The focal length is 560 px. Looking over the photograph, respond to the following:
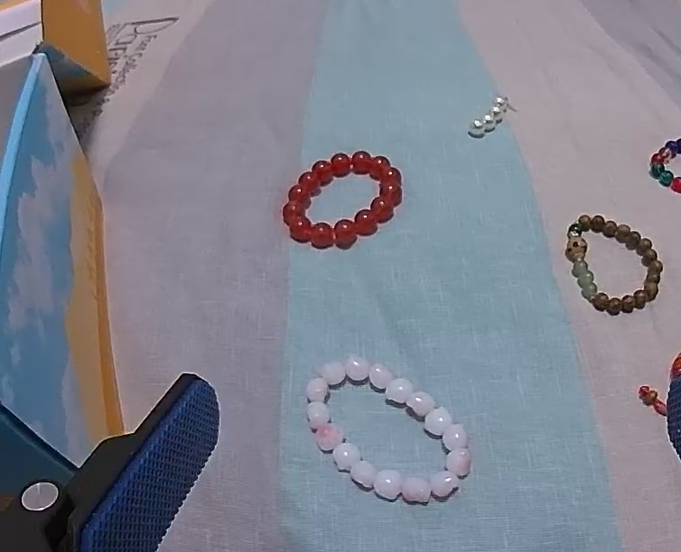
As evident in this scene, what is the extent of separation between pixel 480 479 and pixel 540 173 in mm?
202

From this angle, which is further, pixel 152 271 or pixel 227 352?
pixel 152 271

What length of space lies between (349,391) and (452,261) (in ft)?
0.306

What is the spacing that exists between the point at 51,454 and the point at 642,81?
48.0cm

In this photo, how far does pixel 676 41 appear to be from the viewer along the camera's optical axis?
45.3 centimetres

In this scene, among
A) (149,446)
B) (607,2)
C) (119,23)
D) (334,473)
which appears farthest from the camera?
(119,23)

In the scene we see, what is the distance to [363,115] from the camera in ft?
1.302

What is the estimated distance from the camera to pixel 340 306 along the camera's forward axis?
0.289 metres

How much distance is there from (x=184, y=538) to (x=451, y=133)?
30.0cm

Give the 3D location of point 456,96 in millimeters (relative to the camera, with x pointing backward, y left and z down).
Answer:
(-404, -87, -138)

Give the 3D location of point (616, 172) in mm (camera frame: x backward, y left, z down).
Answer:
(-326, -179, -67)

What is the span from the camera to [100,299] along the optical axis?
0.300 meters

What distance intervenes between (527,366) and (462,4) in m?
0.437

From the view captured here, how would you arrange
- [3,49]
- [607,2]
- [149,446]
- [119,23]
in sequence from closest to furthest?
[149,446], [3,49], [607,2], [119,23]

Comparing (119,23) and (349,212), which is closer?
(349,212)

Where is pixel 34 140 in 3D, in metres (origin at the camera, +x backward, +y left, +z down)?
(-0.242, 0.156, -0.062)

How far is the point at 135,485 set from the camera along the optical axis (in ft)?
0.270

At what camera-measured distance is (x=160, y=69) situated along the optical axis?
48.9cm

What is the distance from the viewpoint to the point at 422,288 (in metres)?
0.290

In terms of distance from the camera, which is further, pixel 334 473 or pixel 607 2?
pixel 607 2

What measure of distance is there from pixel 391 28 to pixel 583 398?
0.402 meters

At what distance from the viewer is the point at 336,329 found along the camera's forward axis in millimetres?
281

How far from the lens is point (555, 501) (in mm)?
209
